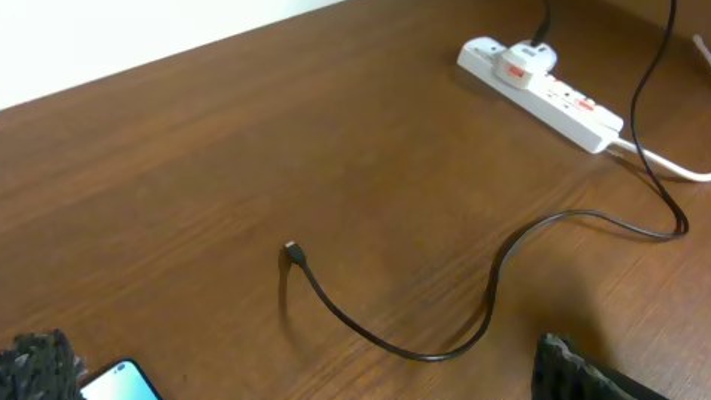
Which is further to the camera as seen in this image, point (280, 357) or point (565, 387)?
point (280, 357)

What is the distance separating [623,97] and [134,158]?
609 millimetres

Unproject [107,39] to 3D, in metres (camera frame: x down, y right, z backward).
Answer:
(-0.167, -0.258, -0.477)

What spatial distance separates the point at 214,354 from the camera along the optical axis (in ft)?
1.089

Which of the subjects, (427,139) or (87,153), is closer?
(87,153)

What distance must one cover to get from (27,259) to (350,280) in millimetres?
251

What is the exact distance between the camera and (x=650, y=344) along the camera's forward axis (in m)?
0.412

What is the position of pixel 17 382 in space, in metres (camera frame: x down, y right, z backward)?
(0.029, -0.054, -0.073)

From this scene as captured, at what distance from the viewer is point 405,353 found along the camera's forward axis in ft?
1.175

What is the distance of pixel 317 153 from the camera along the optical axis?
483 millimetres

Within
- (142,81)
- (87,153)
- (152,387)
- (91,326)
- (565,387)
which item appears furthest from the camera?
(142,81)

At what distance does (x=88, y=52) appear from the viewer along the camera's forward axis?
47.0 centimetres

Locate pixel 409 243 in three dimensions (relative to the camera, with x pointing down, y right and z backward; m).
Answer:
(0.038, 0.047, -0.431)

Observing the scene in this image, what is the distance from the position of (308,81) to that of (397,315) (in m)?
0.303

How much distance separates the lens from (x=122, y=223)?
1.265 ft

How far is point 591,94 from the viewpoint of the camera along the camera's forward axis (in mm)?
649

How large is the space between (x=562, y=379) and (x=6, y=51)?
0.508 m

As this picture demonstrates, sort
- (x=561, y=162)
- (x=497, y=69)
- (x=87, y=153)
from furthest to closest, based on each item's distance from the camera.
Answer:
(x=497, y=69) > (x=561, y=162) > (x=87, y=153)

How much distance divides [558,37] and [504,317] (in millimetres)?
513

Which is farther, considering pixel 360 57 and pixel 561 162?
pixel 360 57

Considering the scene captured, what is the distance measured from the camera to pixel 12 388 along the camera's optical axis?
0.235ft

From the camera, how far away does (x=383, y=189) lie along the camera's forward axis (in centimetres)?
46.8

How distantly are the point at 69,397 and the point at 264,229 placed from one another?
31.9 cm
